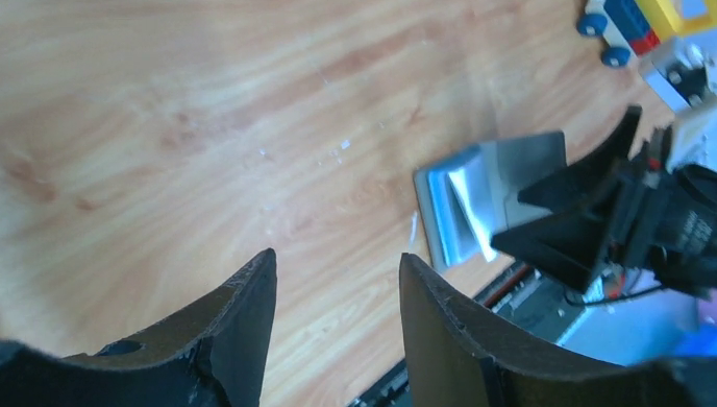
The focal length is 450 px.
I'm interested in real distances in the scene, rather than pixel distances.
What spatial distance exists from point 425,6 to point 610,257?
0.804 feet

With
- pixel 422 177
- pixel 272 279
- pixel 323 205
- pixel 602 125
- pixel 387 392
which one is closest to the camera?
pixel 272 279

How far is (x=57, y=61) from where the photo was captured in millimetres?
240

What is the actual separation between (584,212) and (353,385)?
0.784 feet

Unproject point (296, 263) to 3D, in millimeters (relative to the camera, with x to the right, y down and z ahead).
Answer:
(-48, 46, 346)

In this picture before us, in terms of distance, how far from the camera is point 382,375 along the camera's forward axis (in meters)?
0.419

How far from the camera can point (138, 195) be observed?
0.899 ft

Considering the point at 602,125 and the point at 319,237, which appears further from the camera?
the point at 602,125

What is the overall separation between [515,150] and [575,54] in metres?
0.178

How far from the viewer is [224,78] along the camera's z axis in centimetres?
29.4

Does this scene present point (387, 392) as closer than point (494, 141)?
Yes

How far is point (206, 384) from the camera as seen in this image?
67mm

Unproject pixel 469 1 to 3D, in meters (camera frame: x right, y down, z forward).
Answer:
(0.100, -0.182, 0.409)

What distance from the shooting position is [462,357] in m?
0.074

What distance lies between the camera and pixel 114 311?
275mm

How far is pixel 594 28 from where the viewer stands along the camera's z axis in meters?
0.497

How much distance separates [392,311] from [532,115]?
0.256m

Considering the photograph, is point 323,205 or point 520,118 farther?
point 520,118

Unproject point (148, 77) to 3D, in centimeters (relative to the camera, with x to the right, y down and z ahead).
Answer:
(-12.7, -7.6, 26.8)

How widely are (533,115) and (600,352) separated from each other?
0.389 m

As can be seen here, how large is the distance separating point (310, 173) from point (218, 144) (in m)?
0.073

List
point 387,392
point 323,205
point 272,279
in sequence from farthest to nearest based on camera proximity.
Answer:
point 387,392
point 323,205
point 272,279

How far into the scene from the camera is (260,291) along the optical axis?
0.111 metres
